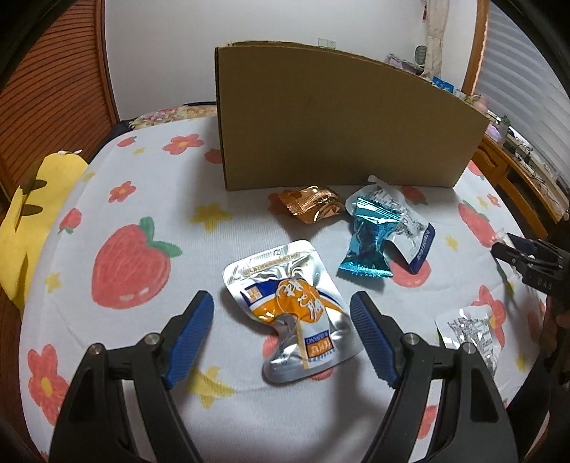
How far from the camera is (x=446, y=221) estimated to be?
0.192 metres

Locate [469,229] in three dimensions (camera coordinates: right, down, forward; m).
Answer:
(0.220, -0.007, 0.188)

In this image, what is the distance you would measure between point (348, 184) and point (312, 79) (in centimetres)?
11.3

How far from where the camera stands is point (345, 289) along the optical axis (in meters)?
0.136

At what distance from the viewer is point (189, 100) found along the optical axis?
152.6 cm

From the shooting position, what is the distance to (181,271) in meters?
0.134

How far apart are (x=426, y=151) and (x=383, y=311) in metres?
0.171

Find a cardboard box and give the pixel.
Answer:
(342,132)

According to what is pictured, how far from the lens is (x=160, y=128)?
0.276 m

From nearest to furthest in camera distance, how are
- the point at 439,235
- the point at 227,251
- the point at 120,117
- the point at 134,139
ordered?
the point at 227,251 < the point at 439,235 < the point at 134,139 < the point at 120,117

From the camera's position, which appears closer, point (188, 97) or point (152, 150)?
point (152, 150)

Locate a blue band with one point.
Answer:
[422,249]

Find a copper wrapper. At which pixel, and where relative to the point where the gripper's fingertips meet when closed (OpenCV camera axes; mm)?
(310, 204), offset (20, -58, 28)

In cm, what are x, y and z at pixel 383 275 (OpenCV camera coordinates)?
(6.8, 2.7, 13.5)

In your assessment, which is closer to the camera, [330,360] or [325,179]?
[330,360]

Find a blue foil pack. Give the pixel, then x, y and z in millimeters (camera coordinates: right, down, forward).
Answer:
(369, 246), at (60, 7, 144)

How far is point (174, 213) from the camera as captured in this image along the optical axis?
165mm

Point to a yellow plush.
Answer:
[25,214]

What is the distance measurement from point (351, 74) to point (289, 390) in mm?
198

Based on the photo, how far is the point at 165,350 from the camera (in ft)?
0.211

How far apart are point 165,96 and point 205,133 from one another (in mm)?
1835

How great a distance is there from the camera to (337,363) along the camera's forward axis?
0.103m
